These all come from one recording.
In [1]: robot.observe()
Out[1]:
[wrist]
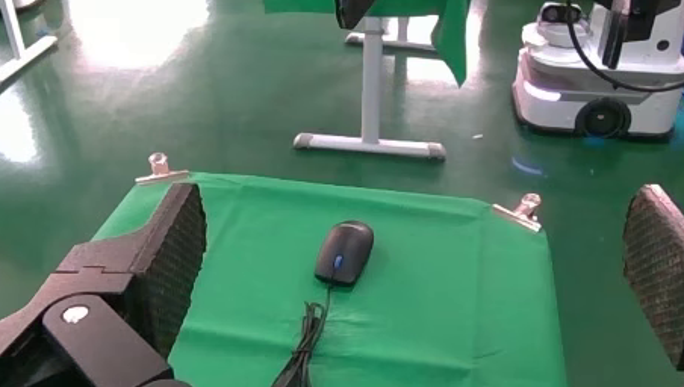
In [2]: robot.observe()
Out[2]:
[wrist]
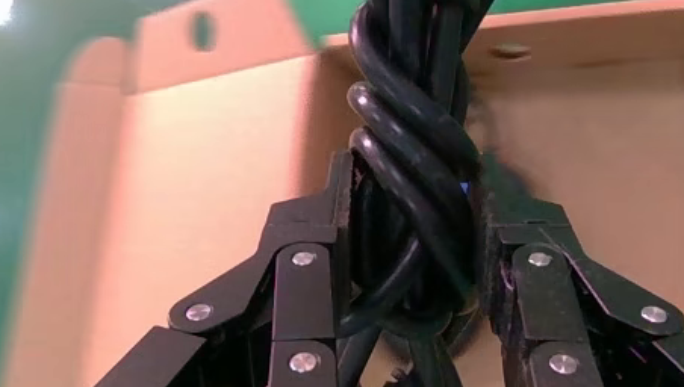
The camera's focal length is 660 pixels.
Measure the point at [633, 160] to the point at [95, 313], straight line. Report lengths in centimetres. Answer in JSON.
{"result_cm": 32}
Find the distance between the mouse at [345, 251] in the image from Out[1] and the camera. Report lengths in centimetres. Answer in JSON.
{"result_cm": 81}
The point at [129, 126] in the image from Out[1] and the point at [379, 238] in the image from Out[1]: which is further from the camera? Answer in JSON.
{"result": "point at [129, 126] in the image from Out[1]"}
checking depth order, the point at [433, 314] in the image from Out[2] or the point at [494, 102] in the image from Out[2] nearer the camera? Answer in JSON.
{"result": "point at [433, 314] in the image from Out[2]"}
